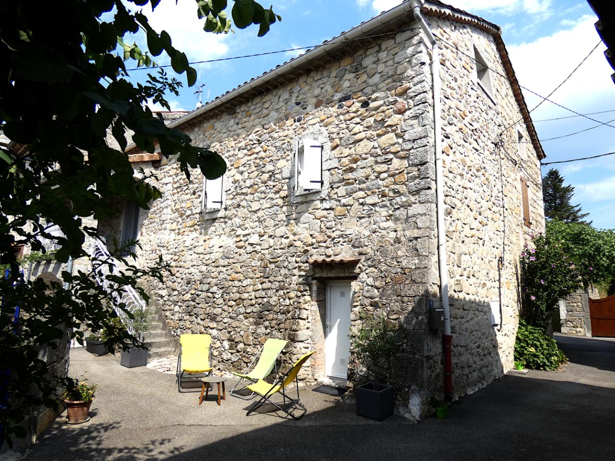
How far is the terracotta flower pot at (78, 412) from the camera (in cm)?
428.9
